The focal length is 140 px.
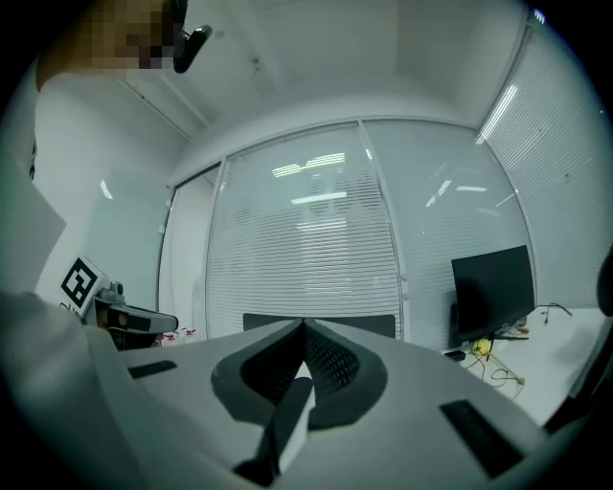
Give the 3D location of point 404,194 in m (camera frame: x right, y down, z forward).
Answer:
(0.561, -0.298, 0.709)

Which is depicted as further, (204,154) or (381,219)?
(204,154)

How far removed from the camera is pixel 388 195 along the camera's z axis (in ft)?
2.37

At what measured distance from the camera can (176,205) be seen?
145.0 cm

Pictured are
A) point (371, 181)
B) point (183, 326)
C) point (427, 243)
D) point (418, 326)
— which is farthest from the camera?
point (183, 326)

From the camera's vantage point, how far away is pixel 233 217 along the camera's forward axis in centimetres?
97.5

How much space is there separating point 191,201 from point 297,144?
1676 mm

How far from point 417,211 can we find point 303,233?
2.149ft

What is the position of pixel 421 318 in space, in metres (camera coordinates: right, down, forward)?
(0.563, 0.350, 0.554)

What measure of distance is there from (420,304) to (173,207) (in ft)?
8.19

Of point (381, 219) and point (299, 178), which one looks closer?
point (381, 219)

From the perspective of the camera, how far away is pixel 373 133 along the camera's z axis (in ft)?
2.81

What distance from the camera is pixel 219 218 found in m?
1.01

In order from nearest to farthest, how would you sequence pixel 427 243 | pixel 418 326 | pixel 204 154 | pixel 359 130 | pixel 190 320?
pixel 418 326 → pixel 427 243 → pixel 359 130 → pixel 204 154 → pixel 190 320

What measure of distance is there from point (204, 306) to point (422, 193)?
1583 mm

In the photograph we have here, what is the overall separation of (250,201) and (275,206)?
218 millimetres

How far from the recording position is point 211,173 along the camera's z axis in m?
1.31

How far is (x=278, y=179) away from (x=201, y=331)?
48.10 inches

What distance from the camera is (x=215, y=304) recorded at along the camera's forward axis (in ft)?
2.80

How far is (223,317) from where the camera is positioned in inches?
32.16

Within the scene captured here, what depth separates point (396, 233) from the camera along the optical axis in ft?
2.19

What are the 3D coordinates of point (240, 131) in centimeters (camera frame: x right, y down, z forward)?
(-70.6, -124.0, 123.3)

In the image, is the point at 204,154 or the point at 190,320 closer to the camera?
the point at 204,154
